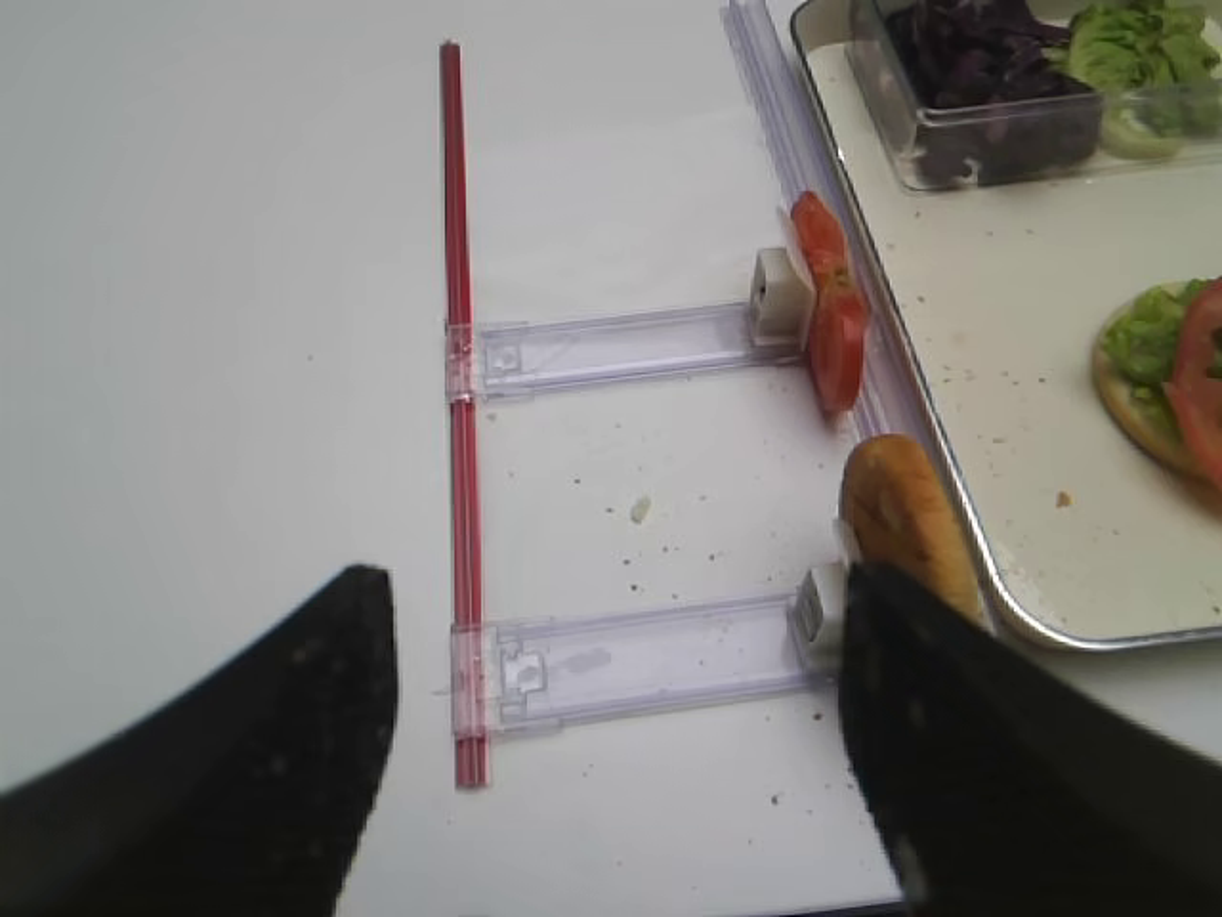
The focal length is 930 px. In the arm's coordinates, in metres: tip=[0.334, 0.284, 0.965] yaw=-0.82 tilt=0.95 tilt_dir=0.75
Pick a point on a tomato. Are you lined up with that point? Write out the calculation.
Tomato: at (1194, 392)
Going straight down, the gripper lands at: (612, 867)
Gap right in the picture ≈ 0.217 m
Gap up in the picture ≈ 0.153 m
Picture right, in the arm's axes = (cos(yaw), sin(yaw)) = (cos(-0.82), sin(-0.82)) = (0.682, -0.731)
Picture up, in the arm's axes = (-sin(yaw), cos(yaw)) = (0.731, 0.682)
Move = gap right × picture right + gap up × picture up = 0.217 × (0.682, -0.731) + 0.153 × (0.731, 0.682) = (0.260, -0.054) m
Goal = tip + move = (0.334, 0.284) + (0.260, -0.054) = (0.594, 0.230) m
Distance to move = √(0.260² + (-0.054)²) = 0.266 m
Lined up (within 0.02 m)? 0.266 ≥ 0.02, so no
